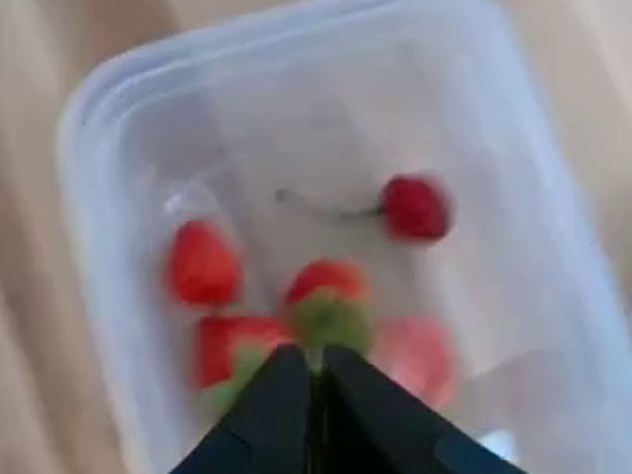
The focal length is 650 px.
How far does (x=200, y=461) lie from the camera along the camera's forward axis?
0.065 m

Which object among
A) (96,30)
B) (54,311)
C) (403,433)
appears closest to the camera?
(403,433)

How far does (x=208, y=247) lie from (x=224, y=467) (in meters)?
0.136

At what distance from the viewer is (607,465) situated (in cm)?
21.3

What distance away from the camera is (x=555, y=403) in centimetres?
21.5

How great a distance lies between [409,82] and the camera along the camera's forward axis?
9.17 inches

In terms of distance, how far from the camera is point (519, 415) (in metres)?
0.213

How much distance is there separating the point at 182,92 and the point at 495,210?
0.115 m

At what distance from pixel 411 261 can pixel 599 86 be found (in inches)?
3.67

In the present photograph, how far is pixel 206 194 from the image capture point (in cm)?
21.8

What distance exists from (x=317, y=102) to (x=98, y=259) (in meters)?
0.093

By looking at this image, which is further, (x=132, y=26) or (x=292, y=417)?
(x=132, y=26)

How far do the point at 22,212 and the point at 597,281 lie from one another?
0.195 meters

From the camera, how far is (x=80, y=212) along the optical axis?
0.214 m

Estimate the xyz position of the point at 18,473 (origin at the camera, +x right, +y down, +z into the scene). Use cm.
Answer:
(-9.5, 7.6, 19.6)

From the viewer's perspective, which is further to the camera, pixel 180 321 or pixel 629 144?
pixel 629 144

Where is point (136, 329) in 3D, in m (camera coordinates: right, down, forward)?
(-0.059, 0.031, 0.208)

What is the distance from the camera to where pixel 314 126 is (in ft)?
0.742

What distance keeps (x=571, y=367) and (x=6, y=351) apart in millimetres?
185

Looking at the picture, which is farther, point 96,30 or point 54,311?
point 96,30

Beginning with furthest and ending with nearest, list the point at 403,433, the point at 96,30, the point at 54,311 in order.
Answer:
the point at 96,30
the point at 54,311
the point at 403,433

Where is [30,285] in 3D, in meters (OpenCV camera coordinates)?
(-0.095, 0.016, 0.208)

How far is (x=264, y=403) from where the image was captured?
81 millimetres
